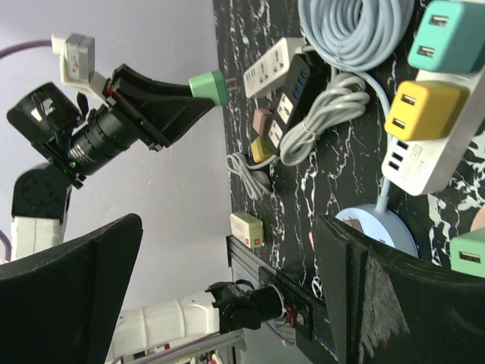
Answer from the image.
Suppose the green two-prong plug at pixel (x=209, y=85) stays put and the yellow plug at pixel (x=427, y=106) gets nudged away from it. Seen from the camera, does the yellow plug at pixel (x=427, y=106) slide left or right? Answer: right
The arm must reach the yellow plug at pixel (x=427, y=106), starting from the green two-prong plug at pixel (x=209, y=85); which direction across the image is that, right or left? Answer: right
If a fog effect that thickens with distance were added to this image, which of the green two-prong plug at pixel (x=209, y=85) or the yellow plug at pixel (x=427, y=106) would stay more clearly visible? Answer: the yellow plug
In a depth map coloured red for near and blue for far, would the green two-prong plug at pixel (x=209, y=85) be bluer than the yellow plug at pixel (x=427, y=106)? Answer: yes
